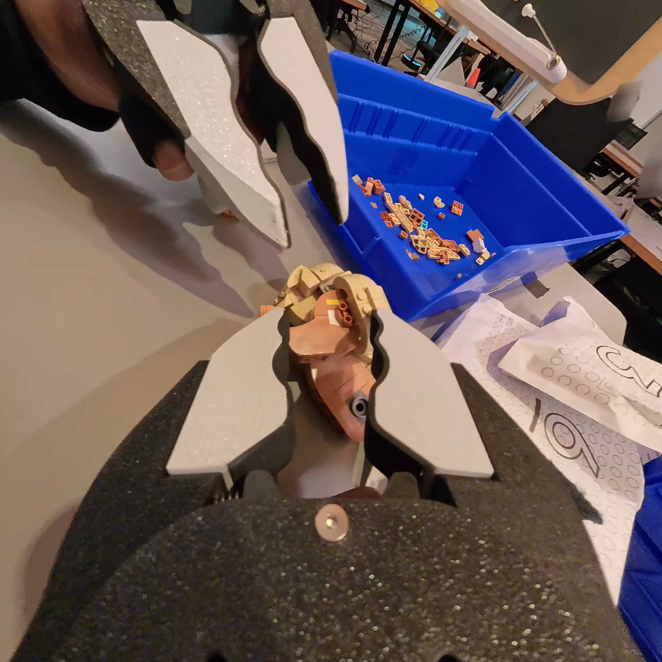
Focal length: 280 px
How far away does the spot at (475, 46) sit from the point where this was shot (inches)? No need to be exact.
128 inches
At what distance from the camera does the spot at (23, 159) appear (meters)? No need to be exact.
0.18 meters
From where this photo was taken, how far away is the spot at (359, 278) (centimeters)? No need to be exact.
16 centimeters
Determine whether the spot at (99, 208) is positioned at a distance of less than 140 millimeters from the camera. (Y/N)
N
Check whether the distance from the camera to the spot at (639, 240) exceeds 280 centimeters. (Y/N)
N
